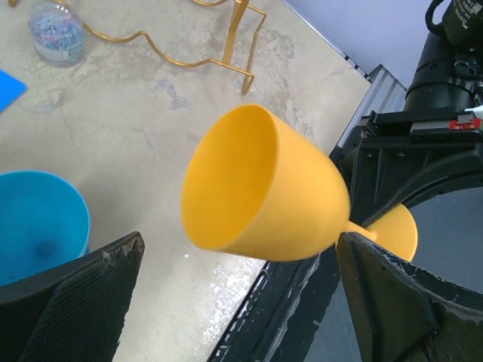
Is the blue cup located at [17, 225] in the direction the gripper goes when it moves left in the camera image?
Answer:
Yes.
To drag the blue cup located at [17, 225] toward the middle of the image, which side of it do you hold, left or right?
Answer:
Right.
